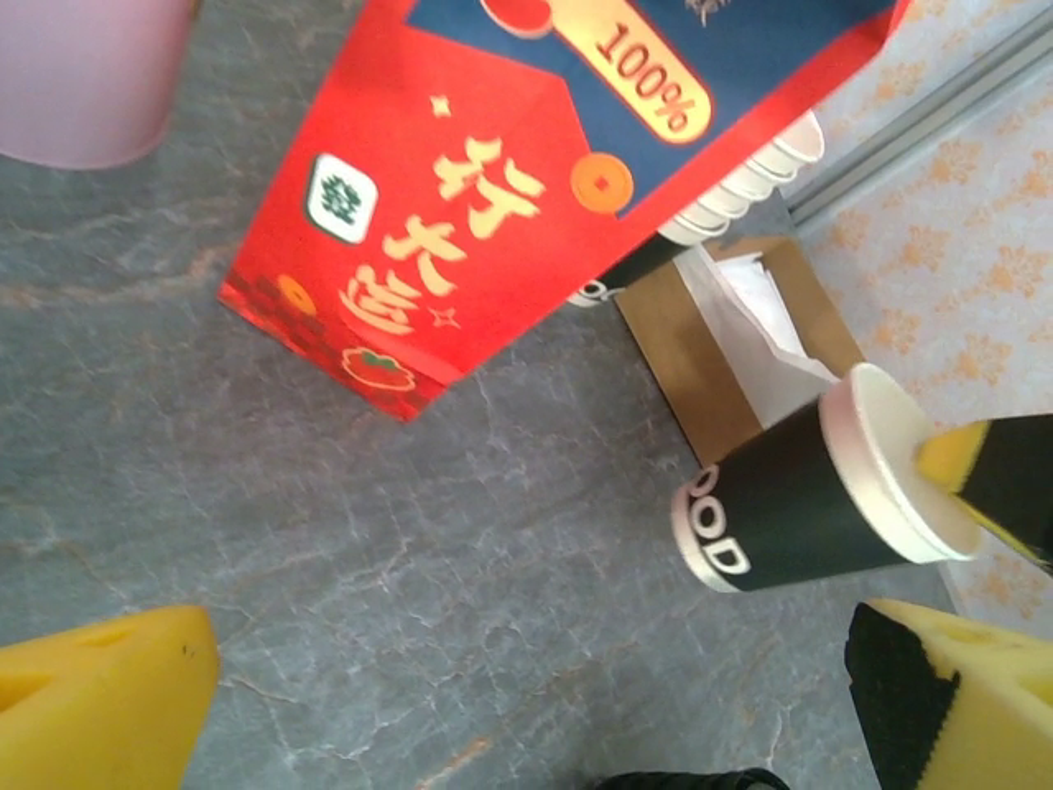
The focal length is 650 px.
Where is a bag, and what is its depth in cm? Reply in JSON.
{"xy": [487, 148], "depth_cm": 20.8}
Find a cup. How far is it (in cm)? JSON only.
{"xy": [820, 497], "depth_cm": 25.9}
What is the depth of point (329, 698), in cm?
26.2
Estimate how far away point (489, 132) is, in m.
0.20
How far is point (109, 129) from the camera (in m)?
0.28
